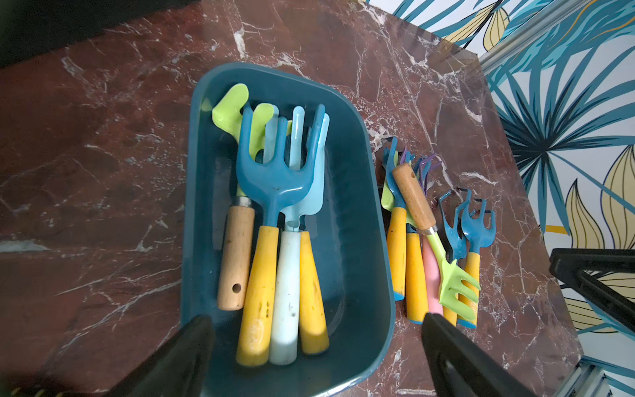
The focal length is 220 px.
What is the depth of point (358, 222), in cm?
24.0
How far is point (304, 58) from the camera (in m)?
0.313
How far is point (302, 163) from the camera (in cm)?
22.4
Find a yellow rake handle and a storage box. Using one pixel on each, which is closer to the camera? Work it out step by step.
Yellow rake handle: at (257, 295), depth ~ 17.8 cm
Storage box: at (346, 257), depth ~ 25.2 cm
Depths: 17.8 < 25.2
Answer: yellow rake handle
